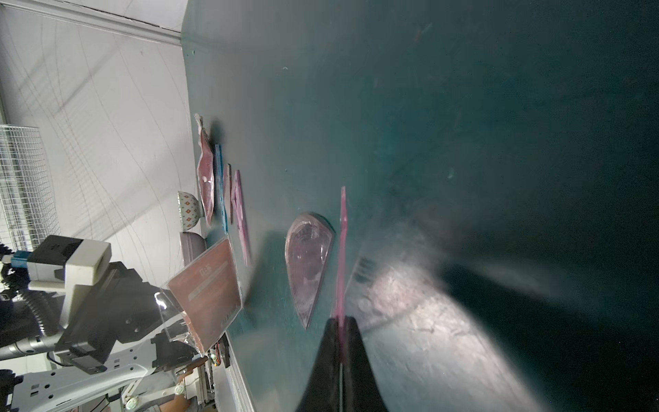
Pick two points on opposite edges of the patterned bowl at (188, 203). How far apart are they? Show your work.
Actual size ~ 10.1 cm
Edge pixels: (187, 193), (191, 228)
Size in the image = sqrt((191 - 187)**2 + (228 - 193)**2) = 35 px
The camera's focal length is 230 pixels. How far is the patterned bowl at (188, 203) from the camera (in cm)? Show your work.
Distance from the camera = focal length * actual size / size in the image = 230 * 10.1 / 35 = 66.4 cm
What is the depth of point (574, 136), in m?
0.065
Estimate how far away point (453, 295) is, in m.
0.097
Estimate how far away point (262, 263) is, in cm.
28.8
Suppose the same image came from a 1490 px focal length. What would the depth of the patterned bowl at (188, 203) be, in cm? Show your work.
Distance from the camera = focal length * actual size / size in the image = 1490 * 10.1 / 35 = 430.0 cm
